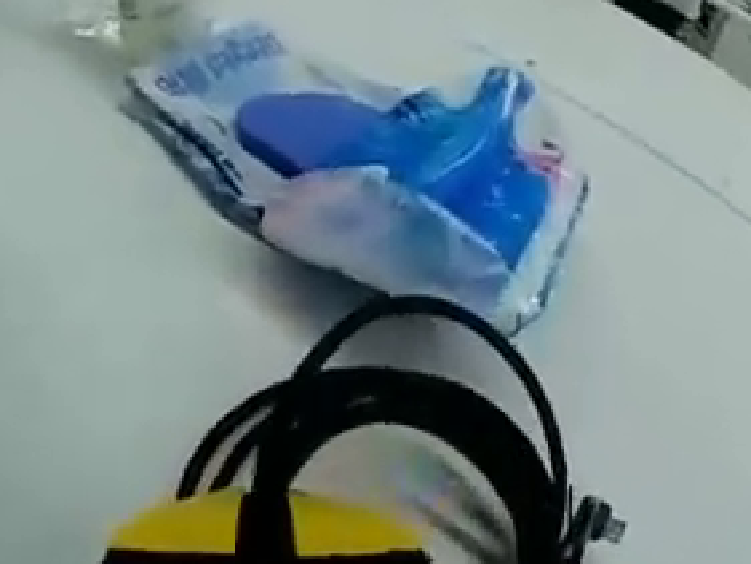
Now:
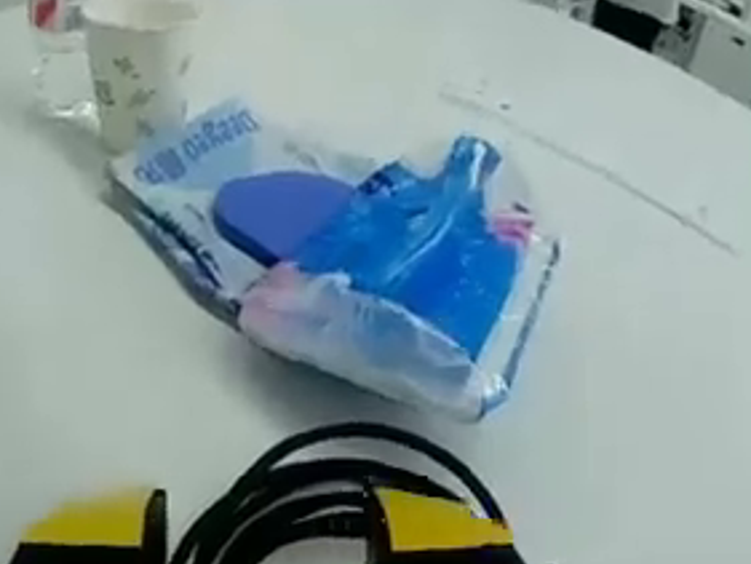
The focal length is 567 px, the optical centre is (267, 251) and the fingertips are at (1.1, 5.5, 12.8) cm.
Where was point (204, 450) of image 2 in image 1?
[222, 366]
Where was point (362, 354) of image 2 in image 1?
[395, 255]
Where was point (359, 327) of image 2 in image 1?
[394, 225]
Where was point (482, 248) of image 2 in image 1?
[512, 177]
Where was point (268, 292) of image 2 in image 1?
[294, 195]
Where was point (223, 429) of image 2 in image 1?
[241, 343]
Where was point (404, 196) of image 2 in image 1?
[433, 122]
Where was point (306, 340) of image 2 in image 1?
[335, 242]
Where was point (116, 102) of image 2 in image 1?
[140, 17]
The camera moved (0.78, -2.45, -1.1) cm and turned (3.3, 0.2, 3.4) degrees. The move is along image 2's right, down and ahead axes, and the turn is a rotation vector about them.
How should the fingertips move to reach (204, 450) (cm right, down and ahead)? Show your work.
Match in image 1: (222, 366)
Lens distortion: too large to triangulate
Estimated depth ≈ 19.2 cm
Right of the camera ≈ -2.2 cm
Down from the camera ≈ 7.1 cm
Offset = (right, down, depth) - fingertips = (-2.2, 7.1, 19.2) - (1.1, 5.5, 12.8) = (-3.3, 1.6, 6.4) cm
Between the fingers? no
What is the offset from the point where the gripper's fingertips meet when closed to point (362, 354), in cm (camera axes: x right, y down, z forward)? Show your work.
Match in image 1: (395, 255)
Lens distortion: small
With the camera's turn undone = (395, 255) rotated by (-3.3, -0.2, -3.4) degrees = (394, 280)
Shift in y = 280 - 354 = -74 px
Pixels from centre = 280 - 251 = 29 px
Depth = (focal length × move down - pixels from centre × move ahead) / shift = (567 × (-2.45) - 29 × (-1.1)) / (-74) = (-1389.15 - (-31.9)) / (-74) = -1357.25 / (-74) = 18.3 cm
Right of the camera = (x - centre x) × depth / focal length = (362 - 267) × 18.3 / 567 = 3.1 cm
Down from the camera = (y - centre y) × depth / focal length = (354 - 251) × 18.3 / 567 = 3.3 cm
Offset = (right, down, depth) - fingertips = (3.1, 3.3, 18.3) - (1.1, 5.5, 12.8) = (2.0, -2.2, 5.5) cm
Between the fingers? no
